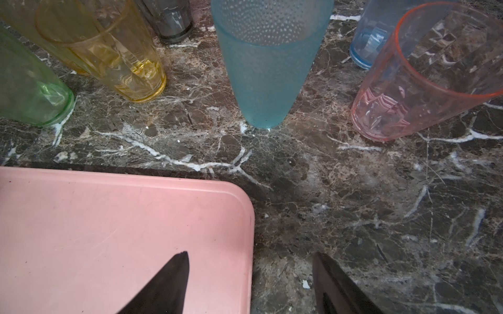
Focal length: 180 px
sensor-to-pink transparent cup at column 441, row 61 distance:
163 millimetres.
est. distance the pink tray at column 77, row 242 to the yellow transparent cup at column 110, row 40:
190 millimetres.
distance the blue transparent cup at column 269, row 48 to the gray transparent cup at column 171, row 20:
220 millimetres.
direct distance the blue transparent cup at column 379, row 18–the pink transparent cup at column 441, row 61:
72 millimetres.
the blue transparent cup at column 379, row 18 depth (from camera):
187 millimetres.
